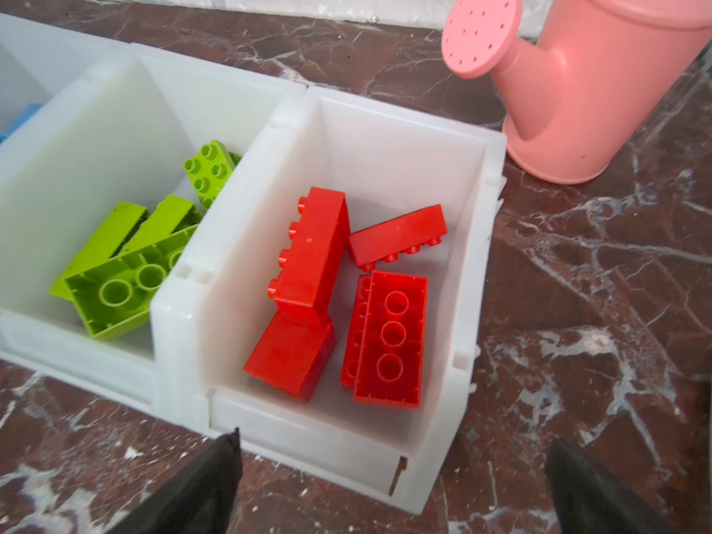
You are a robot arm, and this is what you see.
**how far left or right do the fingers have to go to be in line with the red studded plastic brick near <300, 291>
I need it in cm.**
Probably 3.9 centimetres to the left.

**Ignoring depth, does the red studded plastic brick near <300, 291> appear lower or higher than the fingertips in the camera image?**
The red studded plastic brick near <300, 291> is higher in the camera image.

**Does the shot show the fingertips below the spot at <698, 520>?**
No.

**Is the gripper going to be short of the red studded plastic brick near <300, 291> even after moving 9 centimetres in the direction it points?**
no

